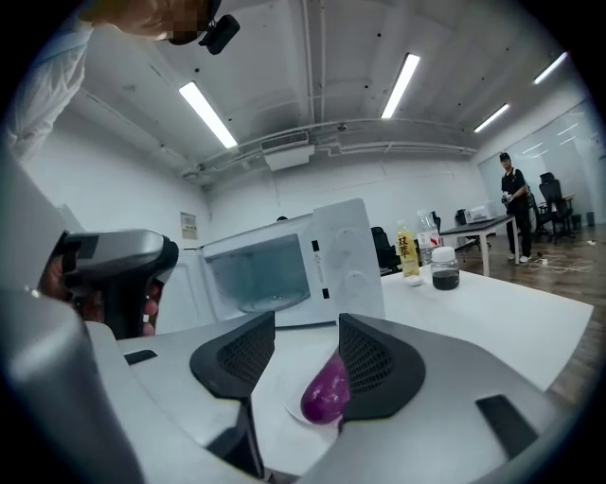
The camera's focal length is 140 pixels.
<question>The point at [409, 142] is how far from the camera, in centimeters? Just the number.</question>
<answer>233.7</answer>
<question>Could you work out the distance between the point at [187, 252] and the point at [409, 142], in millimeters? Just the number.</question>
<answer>4017</answer>
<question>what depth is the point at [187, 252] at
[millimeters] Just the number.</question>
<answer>309</answer>
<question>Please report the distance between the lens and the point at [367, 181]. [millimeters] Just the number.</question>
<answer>2937</answer>
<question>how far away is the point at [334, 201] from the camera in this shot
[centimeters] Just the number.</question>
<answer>296.7</answer>
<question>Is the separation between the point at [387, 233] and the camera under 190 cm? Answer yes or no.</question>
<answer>No</answer>
